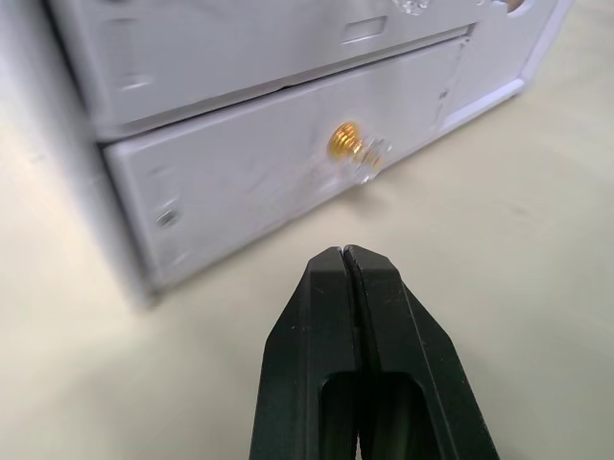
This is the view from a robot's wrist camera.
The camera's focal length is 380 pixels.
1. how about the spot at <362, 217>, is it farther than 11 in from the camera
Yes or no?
No.
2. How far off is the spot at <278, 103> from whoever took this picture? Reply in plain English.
Somewhere near 4.1 in.
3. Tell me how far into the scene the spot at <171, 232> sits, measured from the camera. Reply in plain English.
4.1 in from the camera.
